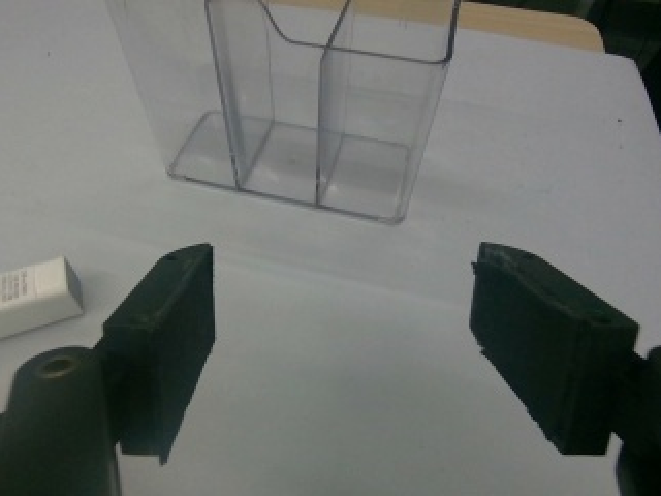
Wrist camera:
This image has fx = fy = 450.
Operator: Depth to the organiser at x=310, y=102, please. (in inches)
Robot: 6.9 inches
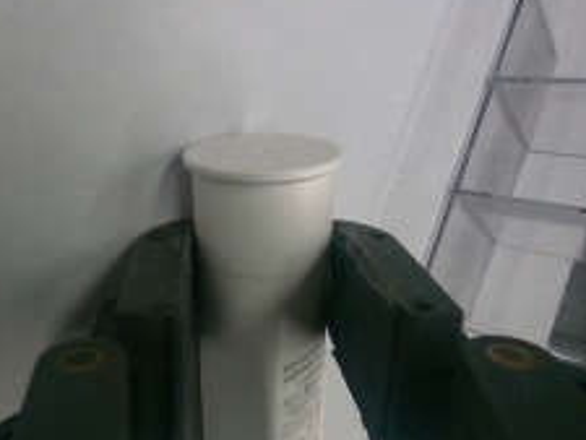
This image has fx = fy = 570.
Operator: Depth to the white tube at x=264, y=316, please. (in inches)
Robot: 3.4 inches
